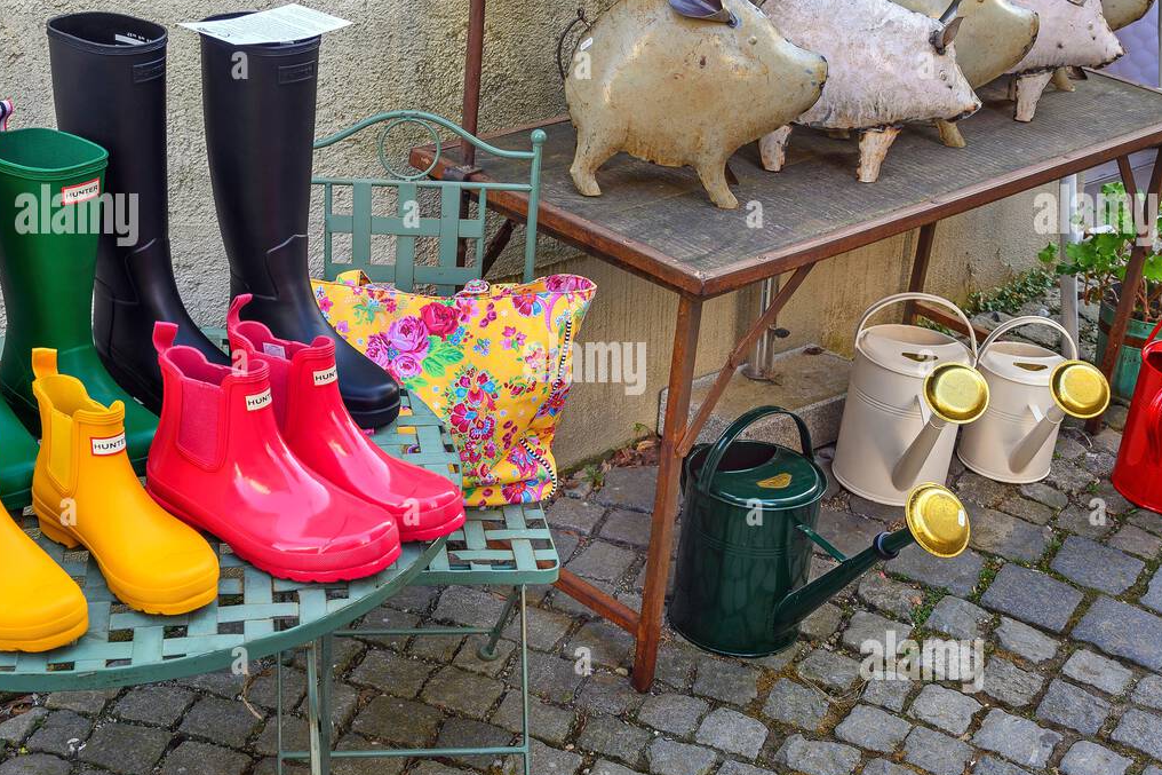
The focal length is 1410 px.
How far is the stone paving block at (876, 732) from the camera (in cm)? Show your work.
Opposite edges: (844, 719), (903, 740)
True span ≈ 15.8 cm
Apparent span = √((903 - 844)² + (740 - 719)²) = 63 px
Depth = focal length · true span / apparent span = 1410 · 15.8 / 63 = 353.6 cm
